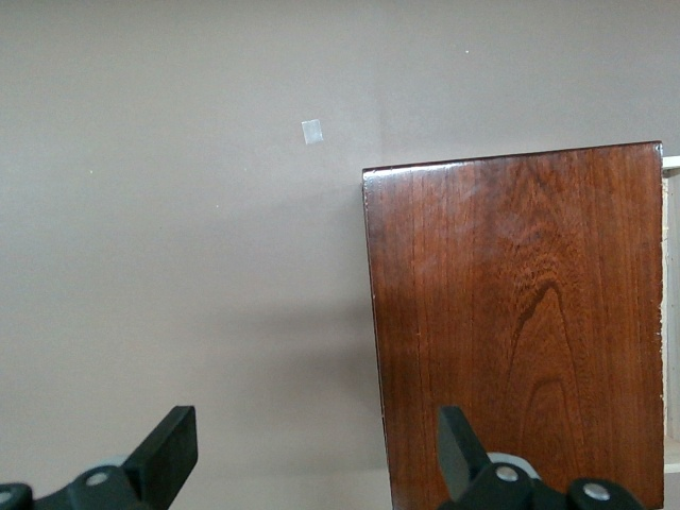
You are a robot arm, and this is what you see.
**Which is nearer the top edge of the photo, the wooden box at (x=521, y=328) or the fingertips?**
the wooden box at (x=521, y=328)

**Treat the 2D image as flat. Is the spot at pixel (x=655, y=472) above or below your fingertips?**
below

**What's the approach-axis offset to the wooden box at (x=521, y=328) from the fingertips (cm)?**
approx. 20.5 cm

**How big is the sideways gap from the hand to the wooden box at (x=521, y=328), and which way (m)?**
right: 0.170 m

